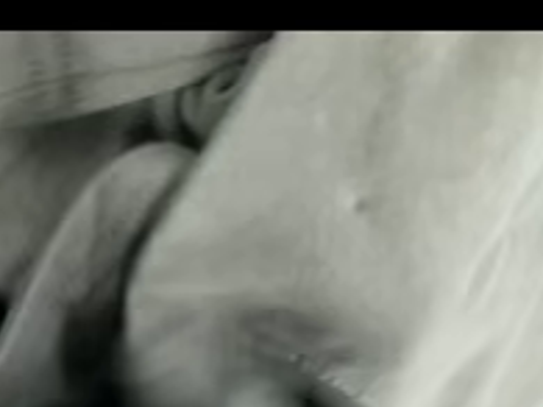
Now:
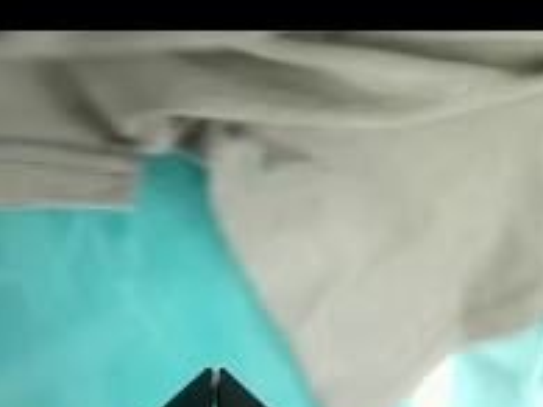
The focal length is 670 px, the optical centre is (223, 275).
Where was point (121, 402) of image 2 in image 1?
out of view
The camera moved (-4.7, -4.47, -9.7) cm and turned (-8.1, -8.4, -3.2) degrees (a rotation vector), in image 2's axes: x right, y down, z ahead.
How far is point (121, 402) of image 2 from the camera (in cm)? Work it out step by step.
Same point in image 1: out of view, so can't triangulate
Estimated depth: about 28.0 cm
